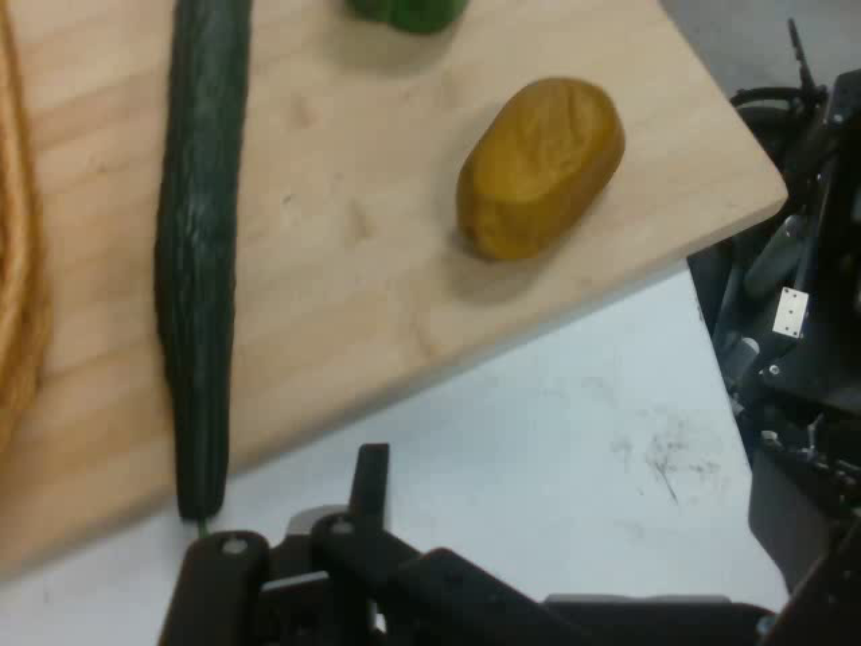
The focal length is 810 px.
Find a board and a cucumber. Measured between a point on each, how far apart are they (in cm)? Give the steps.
Board: pixel (363, 295), depth ≈ 38.2 cm
Cucumber: pixel (195, 238), depth ≈ 35.8 cm
Offset in the image plane ≈ 7.5 cm
Depth offset = 38.2 − 35.8 = 2.4 cm
Distance = √(offset in the image plane² + depth offset²) = √(7.5² + 2.4²) = 7.9 cm
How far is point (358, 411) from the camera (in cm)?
37.0
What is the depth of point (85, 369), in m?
0.373
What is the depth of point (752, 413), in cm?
73.4
